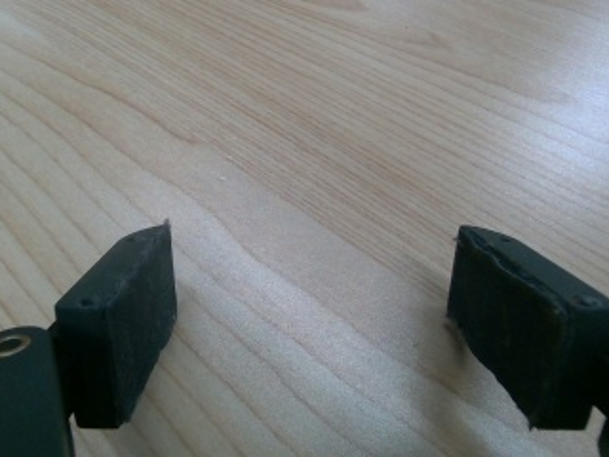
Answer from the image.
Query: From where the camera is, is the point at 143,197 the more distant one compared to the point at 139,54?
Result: no
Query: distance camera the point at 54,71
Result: 0.144 m
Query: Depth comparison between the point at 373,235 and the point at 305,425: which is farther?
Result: the point at 373,235
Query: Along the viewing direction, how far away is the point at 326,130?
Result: 0.136 m
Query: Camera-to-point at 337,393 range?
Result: 0.097 m
